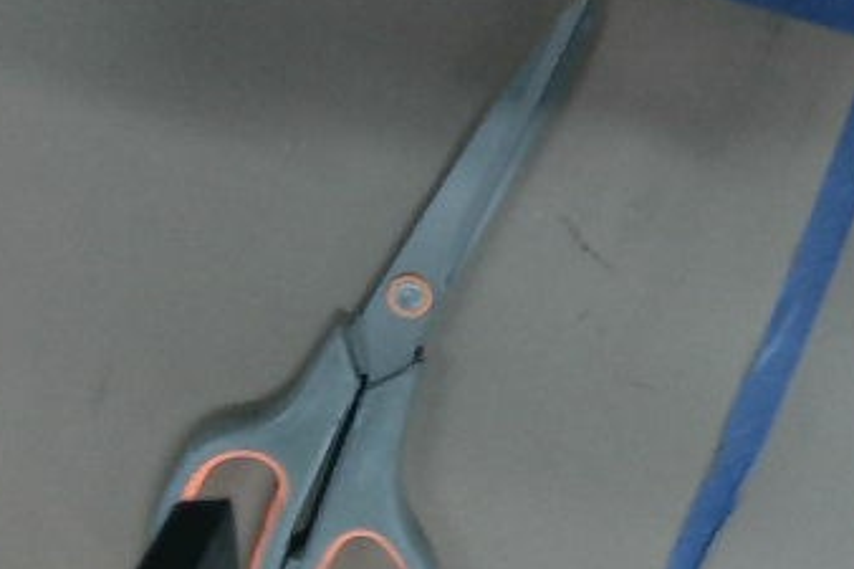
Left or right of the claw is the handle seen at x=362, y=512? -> Left.
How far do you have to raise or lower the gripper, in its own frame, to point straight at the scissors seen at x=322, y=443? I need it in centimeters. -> Down by 4.2 centimeters.
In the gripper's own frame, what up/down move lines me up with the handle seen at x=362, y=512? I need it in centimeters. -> Down by 6.0 centimeters.
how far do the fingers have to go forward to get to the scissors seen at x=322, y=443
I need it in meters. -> 0.123 meters.
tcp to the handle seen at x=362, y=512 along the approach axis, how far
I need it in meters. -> 0.124 meters.
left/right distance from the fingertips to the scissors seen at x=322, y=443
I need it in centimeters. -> Left by 6.0 centimeters.
